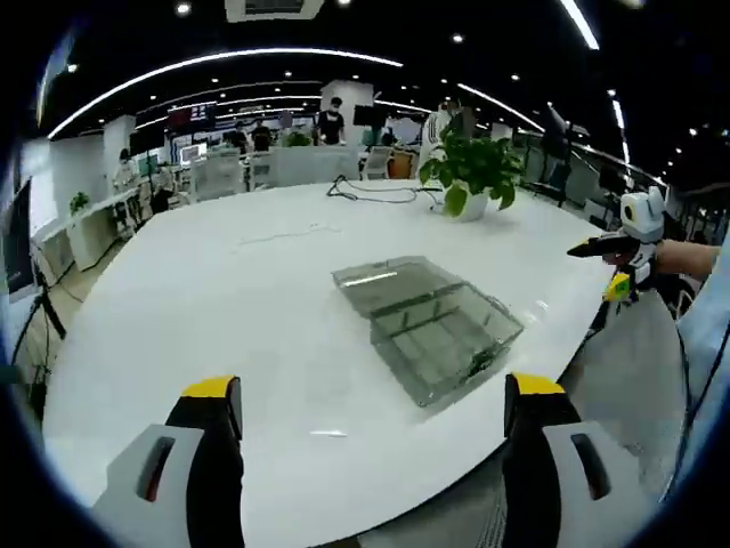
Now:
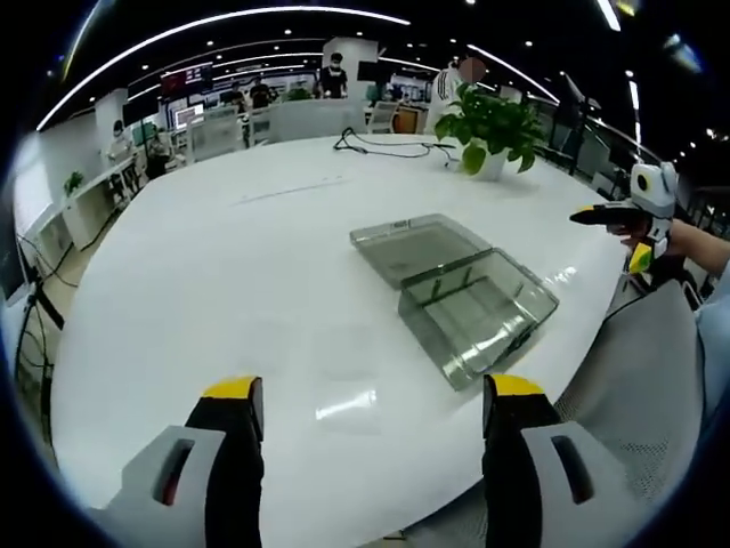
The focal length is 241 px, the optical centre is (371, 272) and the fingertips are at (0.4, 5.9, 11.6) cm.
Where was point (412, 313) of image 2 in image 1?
[381, 342]
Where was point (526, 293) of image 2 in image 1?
[493, 321]
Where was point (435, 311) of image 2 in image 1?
[403, 340]
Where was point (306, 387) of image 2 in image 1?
[287, 409]
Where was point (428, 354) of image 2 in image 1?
[396, 377]
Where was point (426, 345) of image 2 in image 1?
[394, 370]
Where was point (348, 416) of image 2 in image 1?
[322, 433]
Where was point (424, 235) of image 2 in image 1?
[401, 274]
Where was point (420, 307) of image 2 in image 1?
[389, 338]
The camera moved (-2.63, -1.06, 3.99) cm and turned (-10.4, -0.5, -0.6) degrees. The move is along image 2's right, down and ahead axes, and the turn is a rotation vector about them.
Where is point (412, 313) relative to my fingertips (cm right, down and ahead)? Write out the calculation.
Same point in image 1: (381, 342)
Lens distortion: small
With the camera's turn undone = (381, 342) rotated by (10.4, 0.5, 0.6) degrees = (382, 297)
Shift in x = 382 - 412 = -30 px
Pixels from centre = 382 - 371 = 11 px
Depth = (focal length * move right - pixels from centre * move ahead) / shift = (241 * (-2.63) - 11 * 3.99) / (-30) = (-633.83 - 43.89) / (-30) = -677.72 / (-30) = 22.6 cm
Right of the camera = (x - centre x) * depth / focal length = (412 - 371) * 22.6 / 241 = 3.8 cm
Down from the camera = (y - centre y) * depth / focal length = (313 - 272) * 22.6 / 241 = 3.8 cm
Offset = (right, down, depth) - fingertips = (3.8, 3.8, 22.6) - (0.4, 5.9, 11.6) = (3.4, -2.1, 11.0) cm
Between the fingers? no
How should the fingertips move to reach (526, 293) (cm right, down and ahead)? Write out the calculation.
Same point in image 1: (493, 321)
Lens distortion: too large to triangulate
Depth ~ 25.4 cm
Right of the camera ~ 19.3 cm
Down from the camera ~ 2.7 cm
Offset = (right, down, depth) - fingertips = (19.3, 2.7, 25.4) - (0.4, 5.9, 11.6) = (18.9, -3.2, 13.8) cm
Between the fingers? no
